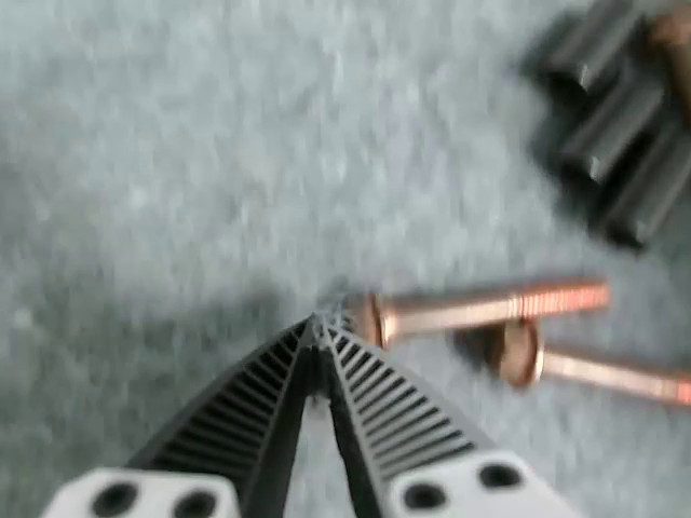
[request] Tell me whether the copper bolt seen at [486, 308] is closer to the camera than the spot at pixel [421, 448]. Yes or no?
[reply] No.
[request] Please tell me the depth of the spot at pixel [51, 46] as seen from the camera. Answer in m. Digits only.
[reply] 0.17
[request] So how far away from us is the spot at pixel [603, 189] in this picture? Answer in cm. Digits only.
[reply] 15
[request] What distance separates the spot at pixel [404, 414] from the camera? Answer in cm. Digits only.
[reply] 9
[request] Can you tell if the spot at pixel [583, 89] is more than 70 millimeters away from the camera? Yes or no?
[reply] Yes.
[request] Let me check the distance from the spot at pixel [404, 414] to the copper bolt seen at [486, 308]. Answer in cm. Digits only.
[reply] 5
